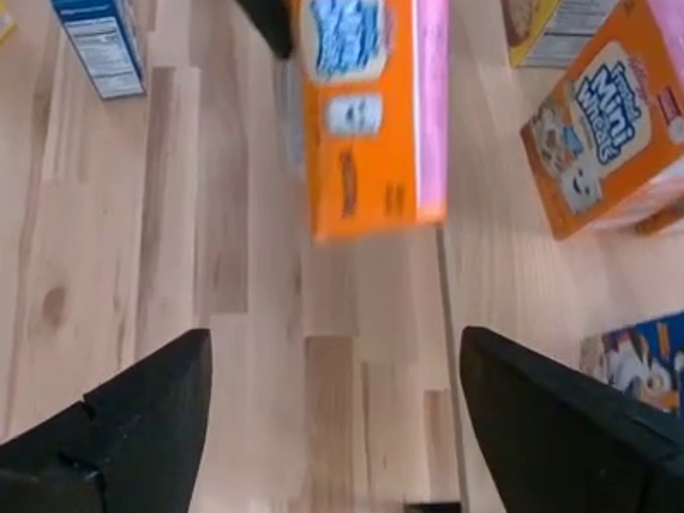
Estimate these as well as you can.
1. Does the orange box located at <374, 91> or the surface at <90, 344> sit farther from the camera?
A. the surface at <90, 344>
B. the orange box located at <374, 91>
A
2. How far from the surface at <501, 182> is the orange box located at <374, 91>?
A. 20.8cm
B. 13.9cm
A
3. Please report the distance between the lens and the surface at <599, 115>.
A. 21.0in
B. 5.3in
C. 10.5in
C
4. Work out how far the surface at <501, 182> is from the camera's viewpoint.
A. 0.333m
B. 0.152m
A
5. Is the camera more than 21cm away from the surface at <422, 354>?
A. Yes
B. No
A
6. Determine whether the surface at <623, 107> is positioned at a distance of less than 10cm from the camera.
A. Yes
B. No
B
